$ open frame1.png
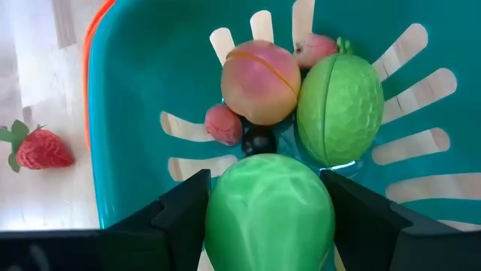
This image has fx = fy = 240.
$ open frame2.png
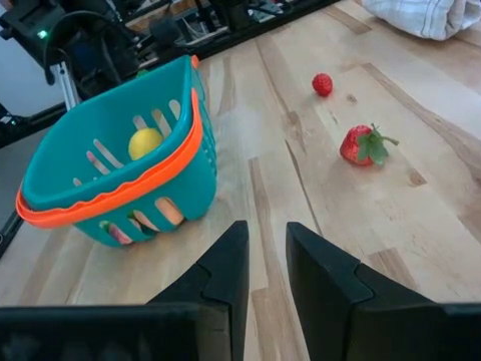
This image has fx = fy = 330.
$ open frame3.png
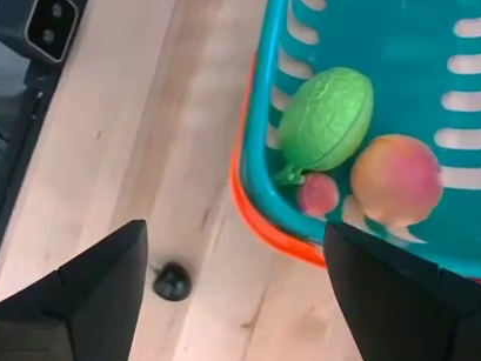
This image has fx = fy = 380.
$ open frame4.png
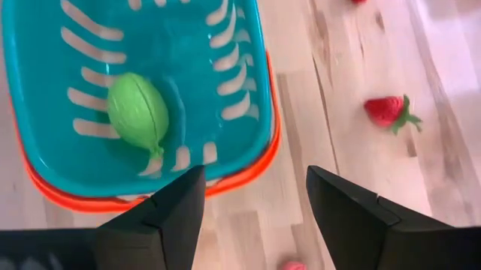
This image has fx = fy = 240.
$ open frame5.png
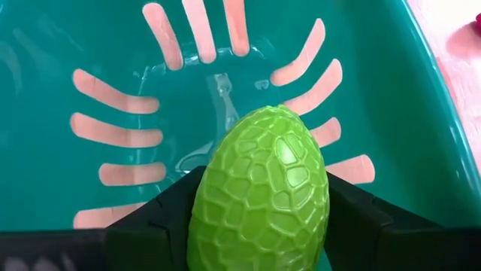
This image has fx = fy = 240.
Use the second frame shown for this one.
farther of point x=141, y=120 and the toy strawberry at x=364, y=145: point x=141, y=120
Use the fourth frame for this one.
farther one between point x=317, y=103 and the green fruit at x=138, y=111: point x=317, y=103
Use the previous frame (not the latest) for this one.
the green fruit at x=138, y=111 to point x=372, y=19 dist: 26.6 centimetres
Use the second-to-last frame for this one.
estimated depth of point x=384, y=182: 25.1 centimetres
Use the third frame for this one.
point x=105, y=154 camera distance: 26.5 centimetres
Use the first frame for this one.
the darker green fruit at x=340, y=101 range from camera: 14.4 centimetres
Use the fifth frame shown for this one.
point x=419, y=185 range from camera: 8.4 centimetres
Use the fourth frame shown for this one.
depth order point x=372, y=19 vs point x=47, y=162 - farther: point x=372, y=19
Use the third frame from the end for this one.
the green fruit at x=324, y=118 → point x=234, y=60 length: 8.8 centimetres
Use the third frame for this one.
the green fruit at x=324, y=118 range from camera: 22.0 centimetres
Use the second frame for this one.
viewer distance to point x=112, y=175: 23.9 centimetres
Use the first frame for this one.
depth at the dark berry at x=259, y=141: 18.3 centimetres
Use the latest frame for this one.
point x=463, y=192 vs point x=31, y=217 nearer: point x=463, y=192
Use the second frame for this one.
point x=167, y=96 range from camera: 42.7 centimetres
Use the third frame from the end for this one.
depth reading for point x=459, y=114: 26.2 centimetres
